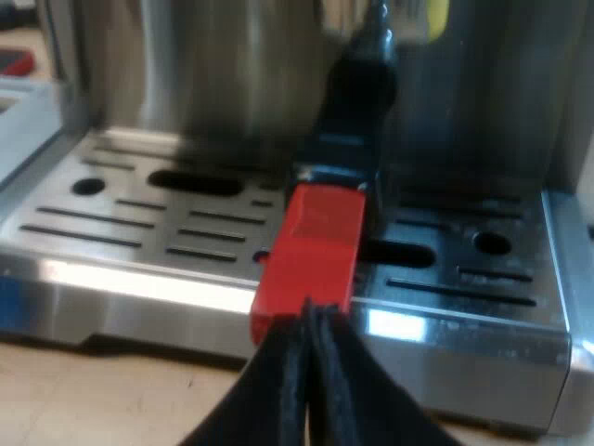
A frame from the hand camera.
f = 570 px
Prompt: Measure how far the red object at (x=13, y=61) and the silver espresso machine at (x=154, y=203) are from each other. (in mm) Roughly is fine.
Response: Around 351 millimeters

